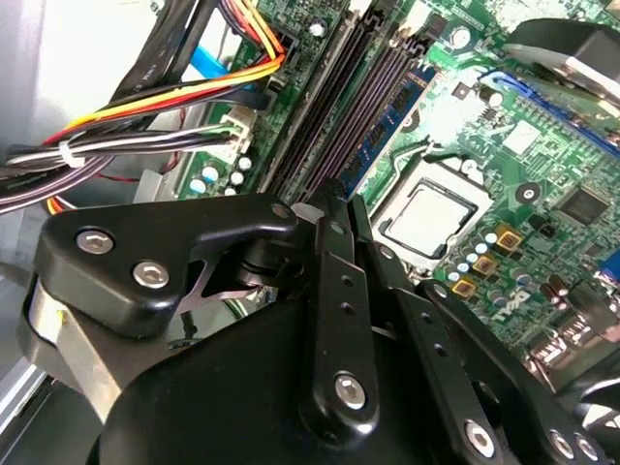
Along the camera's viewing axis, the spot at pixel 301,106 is 164 mm out.
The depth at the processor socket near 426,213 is 195 mm.
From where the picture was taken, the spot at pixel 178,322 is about 261 mm away.
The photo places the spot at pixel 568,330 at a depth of 233 mm.
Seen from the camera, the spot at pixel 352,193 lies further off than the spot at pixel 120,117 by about 32 mm.
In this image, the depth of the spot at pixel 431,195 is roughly 190 mm.
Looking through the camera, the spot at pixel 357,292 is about 94 mm away.
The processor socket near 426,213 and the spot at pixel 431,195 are 10 mm apart.
